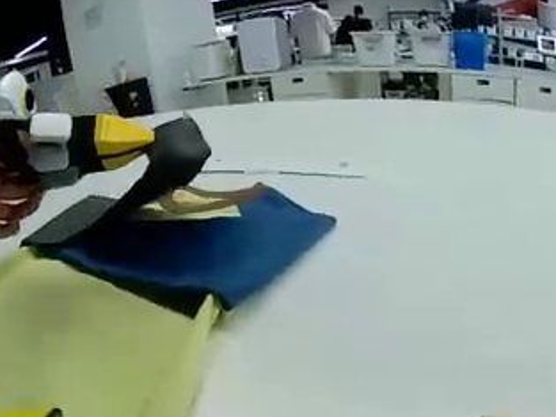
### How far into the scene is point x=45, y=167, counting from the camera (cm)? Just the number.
23.6

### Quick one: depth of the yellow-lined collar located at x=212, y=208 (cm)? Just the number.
40.3

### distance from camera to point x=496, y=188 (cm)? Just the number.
38.1

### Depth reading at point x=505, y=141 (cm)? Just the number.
55.6

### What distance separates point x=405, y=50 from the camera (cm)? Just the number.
217.3

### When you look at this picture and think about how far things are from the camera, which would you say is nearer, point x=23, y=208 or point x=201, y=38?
point x=23, y=208

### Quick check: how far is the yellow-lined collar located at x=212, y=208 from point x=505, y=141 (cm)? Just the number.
50.4

